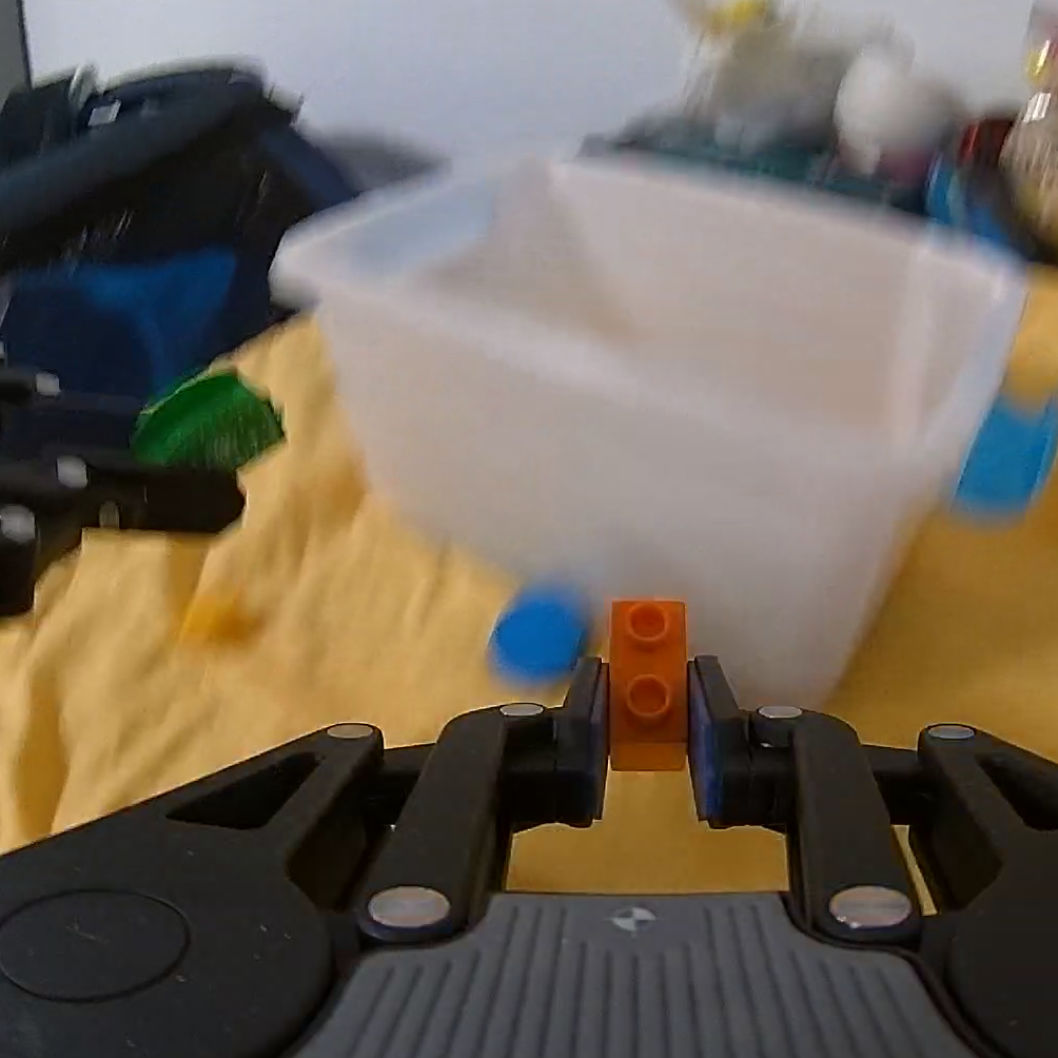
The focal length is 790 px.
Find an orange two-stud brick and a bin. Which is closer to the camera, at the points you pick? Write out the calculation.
Orange two-stud brick: at (647, 683), depth ≈ 12.3 cm
Bin: at (655, 377), depth ≈ 21.3 cm
Comparison: 12.3 < 21.3
Closer to the camera: orange two-stud brick
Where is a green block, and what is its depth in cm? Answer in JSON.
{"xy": [208, 419], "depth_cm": 17.4}
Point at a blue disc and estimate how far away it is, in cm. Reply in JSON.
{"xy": [540, 635], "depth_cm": 30.1}
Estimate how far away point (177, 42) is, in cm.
109.8
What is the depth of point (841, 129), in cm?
58.3
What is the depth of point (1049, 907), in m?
0.054
